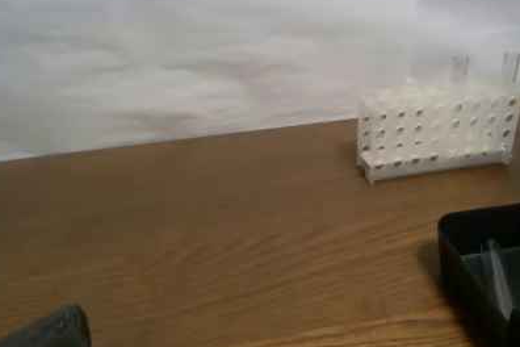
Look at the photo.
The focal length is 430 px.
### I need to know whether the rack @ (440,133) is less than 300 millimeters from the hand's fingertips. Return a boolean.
False

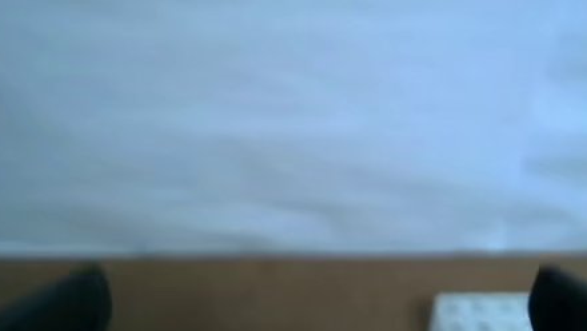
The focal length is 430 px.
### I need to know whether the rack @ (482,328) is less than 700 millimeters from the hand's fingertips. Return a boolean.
True

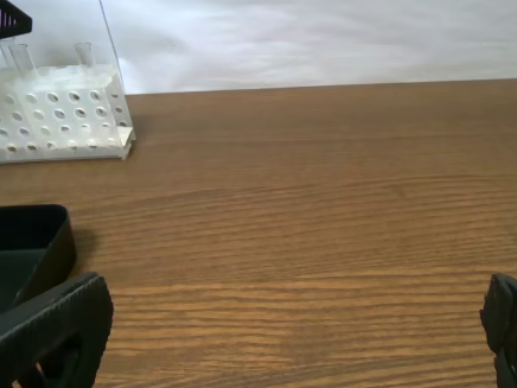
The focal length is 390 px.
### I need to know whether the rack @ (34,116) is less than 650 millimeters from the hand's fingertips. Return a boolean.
True

